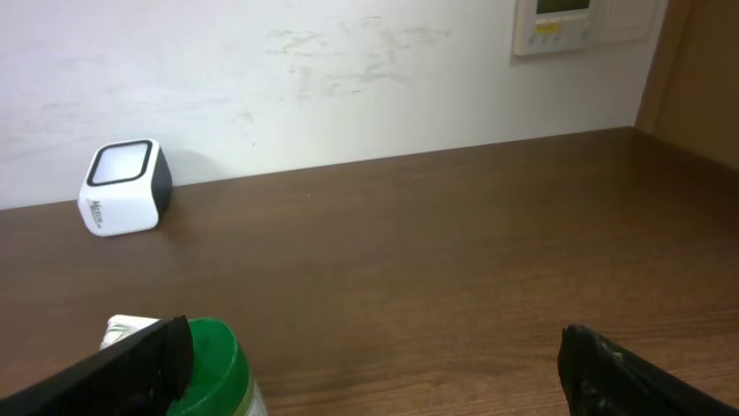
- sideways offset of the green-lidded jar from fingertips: Left by 7.3 cm.
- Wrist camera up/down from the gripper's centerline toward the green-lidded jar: Down.
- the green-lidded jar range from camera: 18.9 cm.
